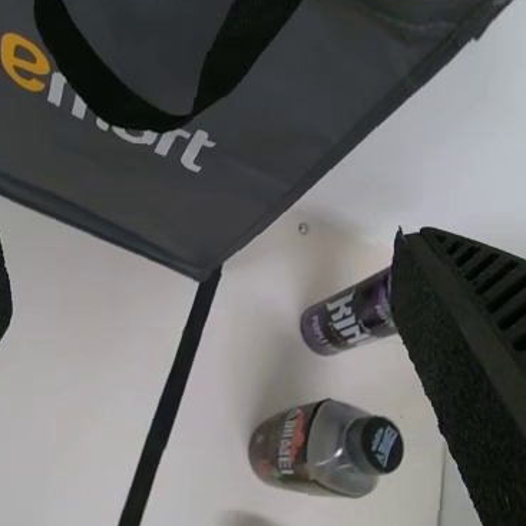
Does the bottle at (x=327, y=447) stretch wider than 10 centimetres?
No.

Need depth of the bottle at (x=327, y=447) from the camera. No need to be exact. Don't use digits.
Forty-two centimetres.

